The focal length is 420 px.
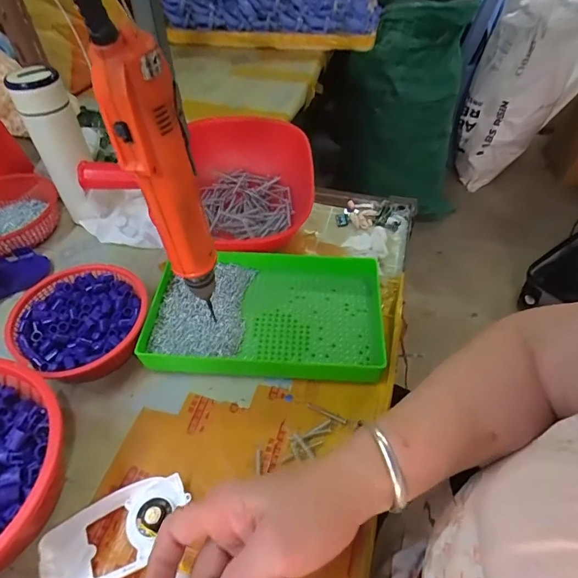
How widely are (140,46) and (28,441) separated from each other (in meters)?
0.302

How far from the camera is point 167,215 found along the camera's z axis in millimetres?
265

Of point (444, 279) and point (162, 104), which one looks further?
point (444, 279)

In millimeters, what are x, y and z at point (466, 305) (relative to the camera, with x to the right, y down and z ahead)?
(602, 57, 1426)

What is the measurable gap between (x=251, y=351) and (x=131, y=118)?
27.5 centimetres

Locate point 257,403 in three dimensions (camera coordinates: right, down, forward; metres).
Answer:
(-0.030, 0.112, 0.411)

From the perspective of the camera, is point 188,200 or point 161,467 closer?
point 188,200

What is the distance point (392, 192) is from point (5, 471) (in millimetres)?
1356

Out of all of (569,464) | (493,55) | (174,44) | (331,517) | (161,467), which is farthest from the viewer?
(493,55)

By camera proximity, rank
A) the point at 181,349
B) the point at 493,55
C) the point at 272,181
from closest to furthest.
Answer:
1. the point at 181,349
2. the point at 272,181
3. the point at 493,55

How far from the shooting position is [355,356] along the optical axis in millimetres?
433

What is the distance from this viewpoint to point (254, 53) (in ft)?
3.487

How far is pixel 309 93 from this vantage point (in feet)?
3.198

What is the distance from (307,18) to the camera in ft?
3.413

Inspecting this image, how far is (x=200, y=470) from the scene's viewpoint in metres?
0.371

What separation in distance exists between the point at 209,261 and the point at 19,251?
0.369m

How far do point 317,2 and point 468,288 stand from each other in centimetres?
99.0

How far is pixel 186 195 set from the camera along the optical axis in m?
0.263

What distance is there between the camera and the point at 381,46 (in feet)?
4.098

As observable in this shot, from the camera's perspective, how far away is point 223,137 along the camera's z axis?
592mm

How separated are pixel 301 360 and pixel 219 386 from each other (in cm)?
8.8

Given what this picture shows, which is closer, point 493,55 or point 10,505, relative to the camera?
point 10,505

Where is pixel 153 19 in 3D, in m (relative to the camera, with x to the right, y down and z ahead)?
(-0.152, -0.302, 0.470)
